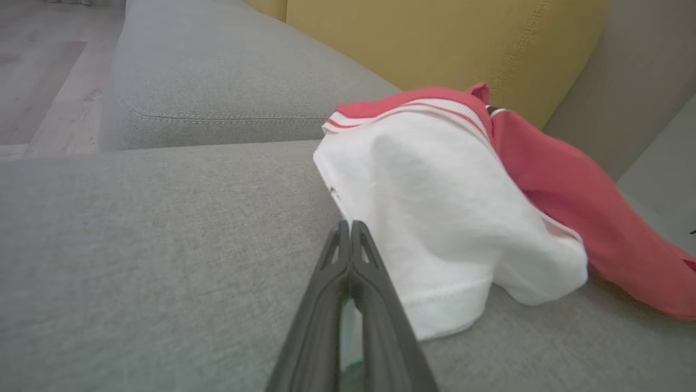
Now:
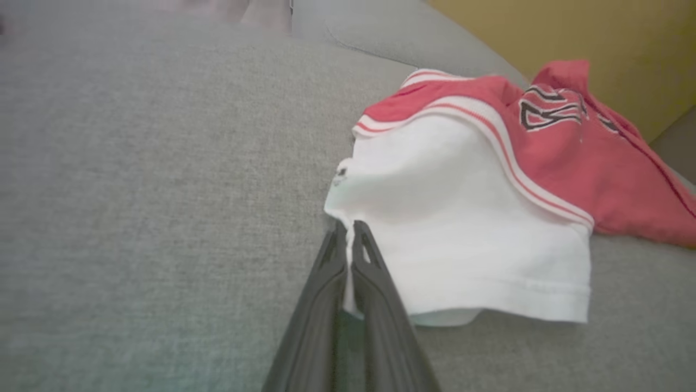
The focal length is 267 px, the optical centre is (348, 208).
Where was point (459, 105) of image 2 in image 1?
moved
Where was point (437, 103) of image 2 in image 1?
moved
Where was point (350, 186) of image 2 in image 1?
moved
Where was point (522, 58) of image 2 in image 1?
[398, 69]
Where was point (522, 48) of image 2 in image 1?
[396, 59]
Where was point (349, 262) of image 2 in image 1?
moved
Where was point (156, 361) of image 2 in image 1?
out of view
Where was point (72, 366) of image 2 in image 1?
out of view
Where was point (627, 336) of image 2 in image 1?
out of view
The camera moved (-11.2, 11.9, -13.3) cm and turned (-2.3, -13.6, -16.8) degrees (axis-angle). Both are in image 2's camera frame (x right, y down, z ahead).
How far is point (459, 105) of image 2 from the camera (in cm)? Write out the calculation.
Same point in image 1: it moved, so can't triangulate
Estimated depth ~ 12.7 cm
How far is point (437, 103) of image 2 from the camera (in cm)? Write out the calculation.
Same point in image 1: it moved, so can't triangulate
Estimated depth ~ 13.0 cm
